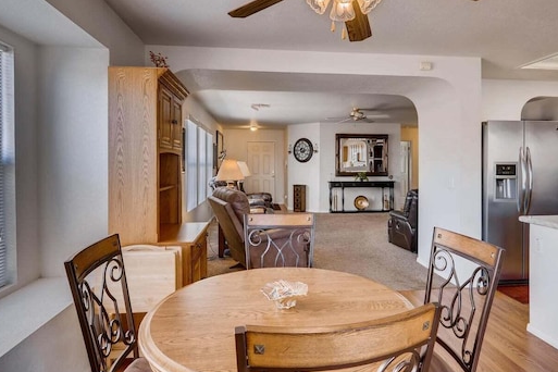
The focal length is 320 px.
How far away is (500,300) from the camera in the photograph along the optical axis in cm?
307

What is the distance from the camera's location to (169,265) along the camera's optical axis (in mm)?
2202

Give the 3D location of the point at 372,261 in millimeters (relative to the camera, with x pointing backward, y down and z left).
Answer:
(-4386, 1048, -1313)

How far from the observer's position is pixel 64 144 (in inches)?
91.5

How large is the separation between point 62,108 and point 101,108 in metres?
0.27

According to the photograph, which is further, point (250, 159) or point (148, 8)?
point (250, 159)

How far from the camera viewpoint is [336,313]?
1.23 meters

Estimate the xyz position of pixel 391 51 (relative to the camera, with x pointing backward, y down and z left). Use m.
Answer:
(-3.20, -1.39, -1.17)

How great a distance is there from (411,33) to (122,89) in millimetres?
2408

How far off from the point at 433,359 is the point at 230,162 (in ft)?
14.7

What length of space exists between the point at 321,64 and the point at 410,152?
7677mm

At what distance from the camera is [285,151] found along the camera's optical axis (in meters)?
10.1

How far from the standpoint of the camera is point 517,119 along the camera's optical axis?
13.6 ft

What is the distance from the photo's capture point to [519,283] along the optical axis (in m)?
3.55

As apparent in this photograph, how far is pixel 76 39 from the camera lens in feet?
7.21

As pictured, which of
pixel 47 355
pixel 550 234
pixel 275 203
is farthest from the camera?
pixel 275 203

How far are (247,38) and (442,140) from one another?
8.42ft

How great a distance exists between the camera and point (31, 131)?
225 centimetres

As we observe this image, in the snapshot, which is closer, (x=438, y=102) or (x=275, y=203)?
(x=438, y=102)

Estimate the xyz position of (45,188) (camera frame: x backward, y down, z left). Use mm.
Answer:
(-2333, 16, 1617)

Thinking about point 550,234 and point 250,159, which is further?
point 250,159

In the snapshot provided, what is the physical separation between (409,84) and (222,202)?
102 inches

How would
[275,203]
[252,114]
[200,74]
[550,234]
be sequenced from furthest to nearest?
[275,203], [252,114], [200,74], [550,234]
